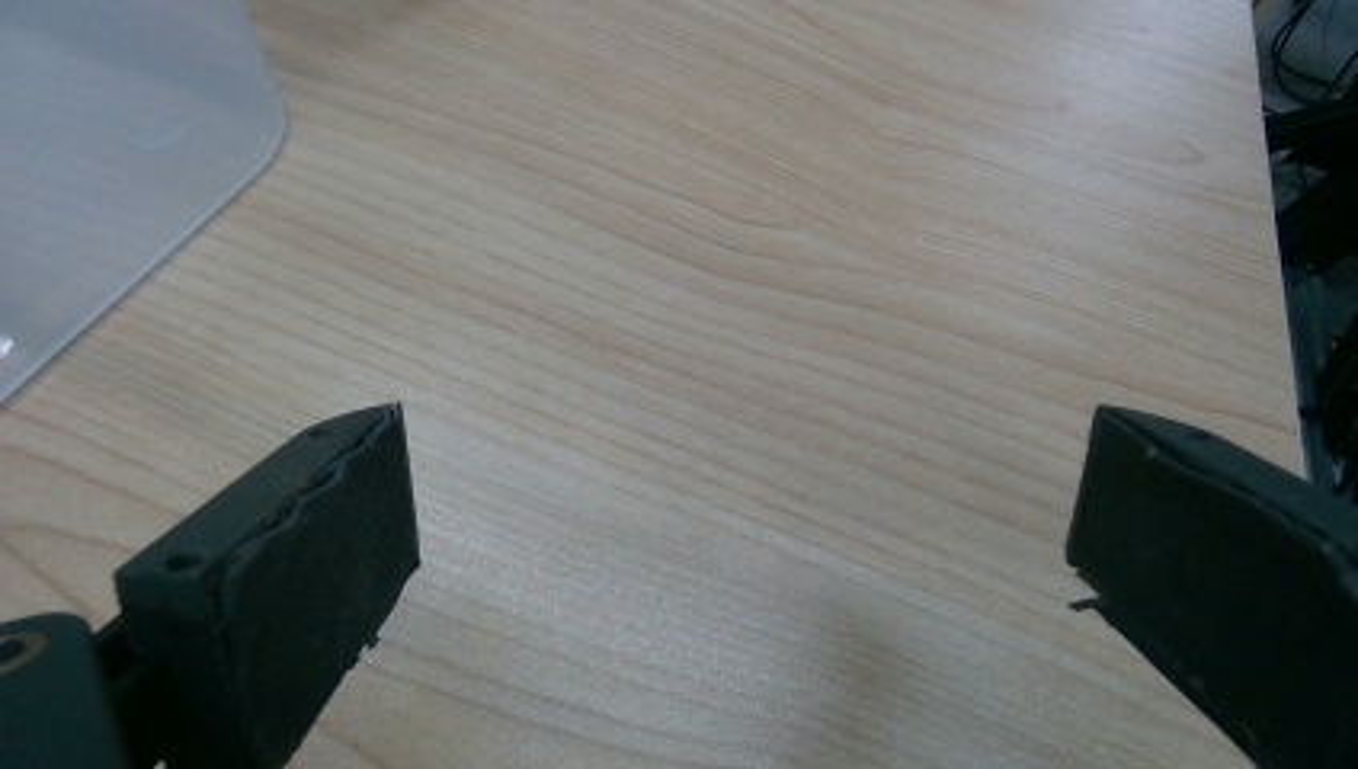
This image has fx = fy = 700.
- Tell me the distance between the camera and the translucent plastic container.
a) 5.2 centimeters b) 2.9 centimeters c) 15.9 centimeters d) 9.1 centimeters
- c
